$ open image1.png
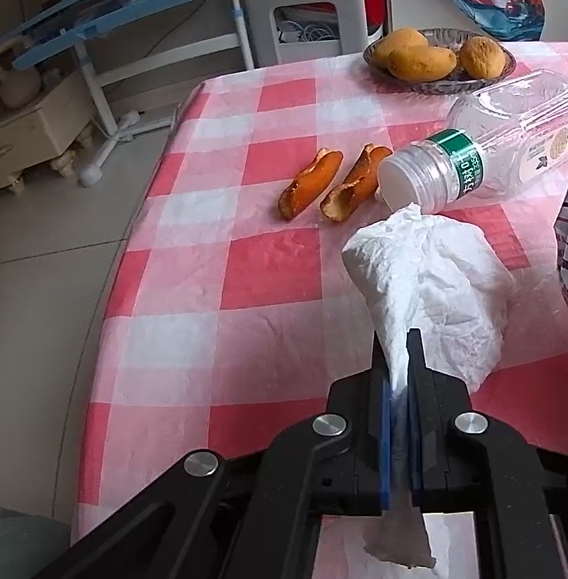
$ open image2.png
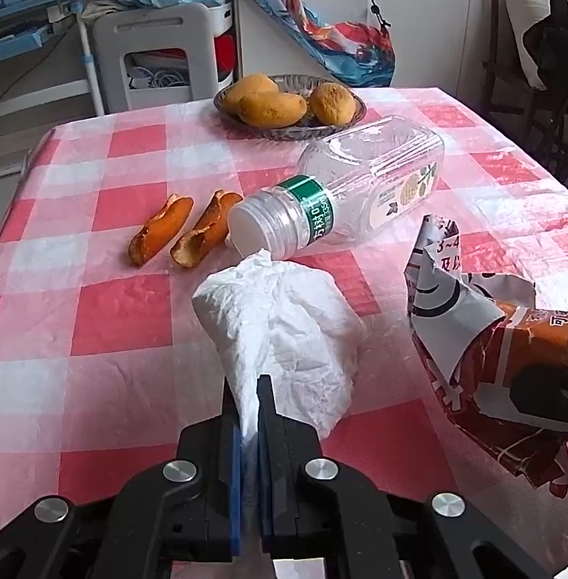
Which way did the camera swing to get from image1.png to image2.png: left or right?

right

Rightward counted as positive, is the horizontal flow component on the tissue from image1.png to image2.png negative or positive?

negative

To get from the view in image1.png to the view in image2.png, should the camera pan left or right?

right

